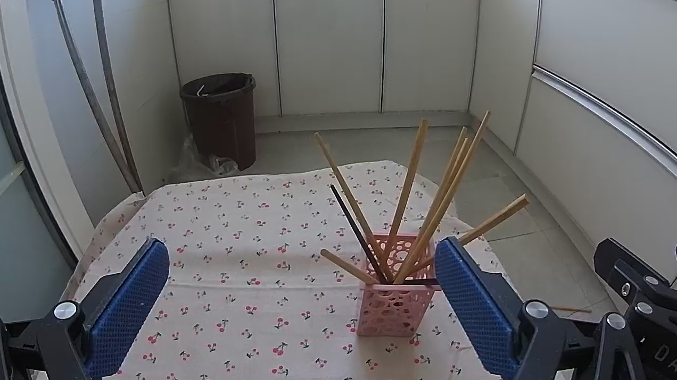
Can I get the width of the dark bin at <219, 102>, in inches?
Approximately 8.7 inches.
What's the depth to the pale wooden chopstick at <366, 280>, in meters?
Approximately 0.275 meters.
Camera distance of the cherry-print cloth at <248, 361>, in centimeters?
Approximately 29.6 centimeters.
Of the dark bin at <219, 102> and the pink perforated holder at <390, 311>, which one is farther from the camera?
The dark bin.
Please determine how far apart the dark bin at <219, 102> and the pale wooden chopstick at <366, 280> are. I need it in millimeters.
Approximately 793 millimeters.
